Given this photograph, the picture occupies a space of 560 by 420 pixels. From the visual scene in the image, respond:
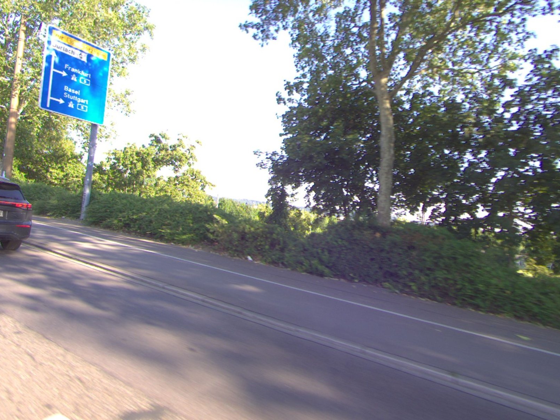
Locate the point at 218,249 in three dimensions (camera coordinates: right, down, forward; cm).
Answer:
(-209, 131, 1187)

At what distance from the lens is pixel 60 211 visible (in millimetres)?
17393

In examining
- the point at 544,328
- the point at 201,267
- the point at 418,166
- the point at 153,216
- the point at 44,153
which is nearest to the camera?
the point at 544,328

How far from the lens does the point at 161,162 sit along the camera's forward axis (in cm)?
2571

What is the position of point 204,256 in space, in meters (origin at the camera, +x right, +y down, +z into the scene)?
(-2.37, 1.40, 10.96)

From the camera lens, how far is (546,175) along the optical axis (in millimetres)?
8376

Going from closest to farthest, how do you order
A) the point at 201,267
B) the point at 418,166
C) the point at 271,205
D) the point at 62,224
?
1. the point at 201,267
2. the point at 418,166
3. the point at 62,224
4. the point at 271,205

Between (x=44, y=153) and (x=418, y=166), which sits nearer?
(x=418, y=166)

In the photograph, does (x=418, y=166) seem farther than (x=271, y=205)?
No

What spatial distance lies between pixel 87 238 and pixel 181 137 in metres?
17.2

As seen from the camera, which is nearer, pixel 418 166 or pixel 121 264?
pixel 121 264

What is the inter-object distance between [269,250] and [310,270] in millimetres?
2102

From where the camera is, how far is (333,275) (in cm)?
917

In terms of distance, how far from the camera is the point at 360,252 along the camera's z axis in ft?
29.7

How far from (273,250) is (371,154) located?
6160mm

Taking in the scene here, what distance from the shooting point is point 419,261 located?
8.30 meters

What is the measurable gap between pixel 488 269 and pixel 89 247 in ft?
34.0

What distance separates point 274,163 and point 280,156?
352 mm

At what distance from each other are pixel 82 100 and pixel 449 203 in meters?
15.8

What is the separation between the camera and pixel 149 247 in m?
11.2

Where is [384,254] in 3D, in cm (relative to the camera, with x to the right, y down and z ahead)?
(271, 111, 875)

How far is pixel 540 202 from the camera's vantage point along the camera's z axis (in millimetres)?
8255

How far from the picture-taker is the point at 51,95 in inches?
595
